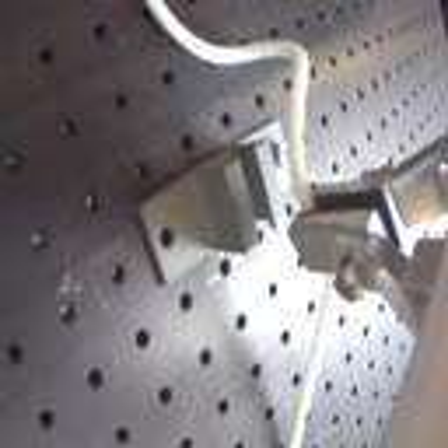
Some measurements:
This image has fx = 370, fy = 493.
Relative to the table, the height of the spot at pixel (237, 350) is 0in.
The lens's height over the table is 6in.
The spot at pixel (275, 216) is 1in above the table.
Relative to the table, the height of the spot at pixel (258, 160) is 1in.
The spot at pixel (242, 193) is 1in above the table.
